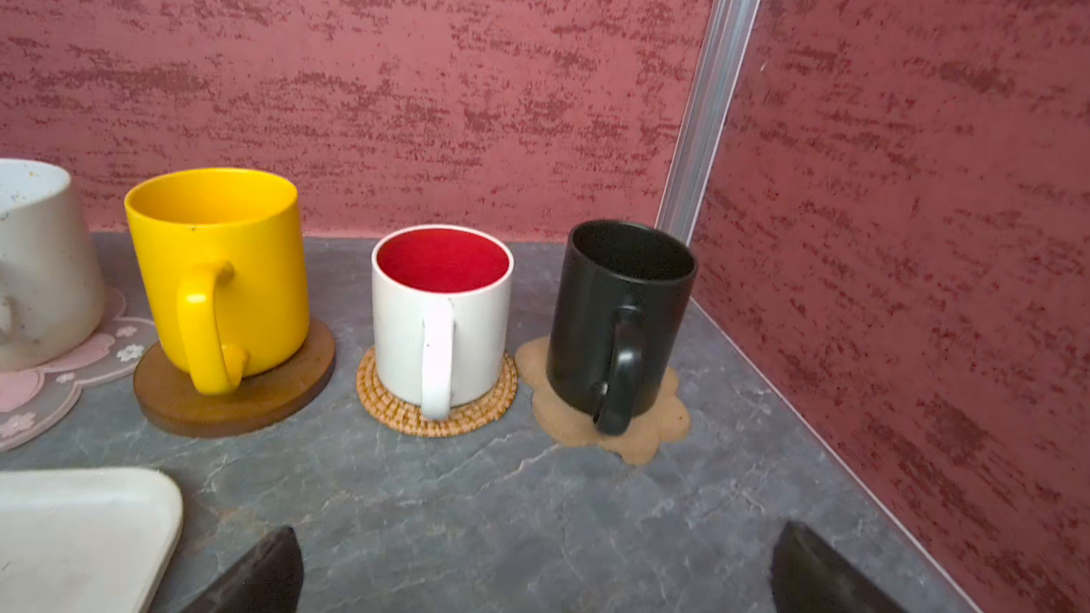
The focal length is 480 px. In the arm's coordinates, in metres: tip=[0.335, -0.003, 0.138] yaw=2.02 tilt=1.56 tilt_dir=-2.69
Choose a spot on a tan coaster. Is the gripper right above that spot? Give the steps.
Tan coaster: pixel (663, 425)
Going straight down, the gripper lands: below the image
Gap right in the image ~ 0.097 m
Gap up in the image ~ 0.179 m
Image right, in the arm's axes = (cos(yaw), sin(yaw)) = (cos(2.02), sin(2.02)) = (-0.434, 0.901)
Image up, in the arm's axes = (-sin(yaw), cos(yaw)) = (-0.901, -0.434)
Move = gap right * image right + gap up * image up = 0.097 * (-0.434, 0.901) + 0.179 * (-0.901, -0.434) = (-0.203, 0.010) m
Target = tip + move = (0.335, -0.003) + (-0.203, 0.010) = (0.132, 0.007) m
Distance to move = sqrt((-0.203)**2 + 0.010**2) = 0.203 m
Lined up (within 0.02 m)? 0.203 >= 0.02, so no
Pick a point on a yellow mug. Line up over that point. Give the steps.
Yellow mug: pixel (212, 316)
Going straight down, the gripper lands: below the image
Gap right in the image ~ -0.145 m
Gap up in the image ~ 0.129 m
Image right, in the arm's axes = (cos(yaw), sin(yaw)) = (cos(2.02), sin(2.02)) = (-0.434, 0.901)
Image up, in the arm's axes = (-sin(yaw), cos(yaw)) = (-0.901, -0.434)
Move = gap right * image right + gap up * image up = -0.145 * (-0.434, 0.901) + 0.129 * (-0.901, -0.434) = (-0.053, -0.187) m
Target = tip + move = (0.335, -0.003) + (-0.053, -0.187) = (0.282, -0.190) m
Distance to move = sqrt((-0.053)**2 + (-0.187)**2) = 0.194 m
Already lined up (within 0.02 m)? 0.194 >= 0.02, so no
